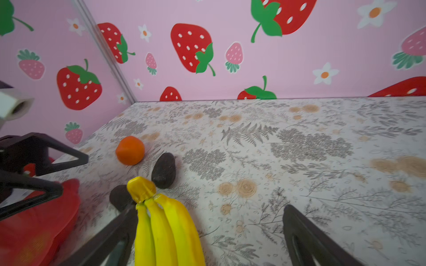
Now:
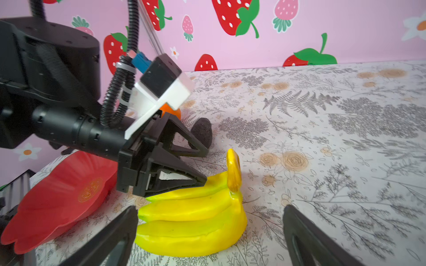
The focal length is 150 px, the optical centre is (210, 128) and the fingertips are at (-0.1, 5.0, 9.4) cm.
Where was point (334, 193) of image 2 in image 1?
[276, 214]
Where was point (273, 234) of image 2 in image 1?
[230, 261]
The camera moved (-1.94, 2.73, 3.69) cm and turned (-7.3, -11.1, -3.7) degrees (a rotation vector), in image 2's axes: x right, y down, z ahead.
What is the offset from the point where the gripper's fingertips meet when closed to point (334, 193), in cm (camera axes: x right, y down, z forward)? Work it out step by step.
Same point in image 1: (276, 214)
Lens distortion: small
With the camera's turn undone = (276, 214) rotated by (7.3, 11.1, 3.7) degrees = (303, 203)
Shift in x = 303 − 334 = -31 px
Pixels from centre = 303 − 210 = 93 px
Depth = (focal length × move right − pixels from centre × move ahead) ÷ shift = (150 × (-1.94) − 93 × 3.69) ÷ (-31) = (-291 − 343.17) ÷ (-31) = -634.17 ÷ (-31) = 20.5 cm
Right of the camera ≈ 17.1 cm
Down from the camera ≈ 8.4 cm
Offset = (right, down, depth) − fingertips = (17.1, 8.4, 20.5) − (-0.1, 5.0, 9.4) = (17.2, 3.4, 11.1) cm
Is that point where the fingertips would close? no
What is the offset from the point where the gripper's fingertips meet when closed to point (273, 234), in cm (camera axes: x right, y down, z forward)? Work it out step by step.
Same point in image 1: (230, 261)
Lens distortion: small
With the camera's turn undone = (230, 261) rotated by (7.3, 11.1, 3.7) degrees = (250, 236)
Shift in x = 250 − 273 = -23 px
Pixels from centre = 250 − 210 = 40 px
Depth = (focal length × move right − pixels from centre × move ahead) ÷ shift = (150 × (-1.94) − 40 × 3.69) ÷ (-23) = (-291 − 147.6) ÷ (-23) = -438.6 ÷ (-23) = 19.1 cm
Right of the camera ≈ 8.1 cm
Down from the camera ≈ 12.6 cm
Offset = (right, down, depth) − fingertips = (8.1, 12.6, 19.1) − (-0.1, 5.0, 9.4) = (8.2, 7.6, 9.7) cm
Is that point where the fingertips would close? no
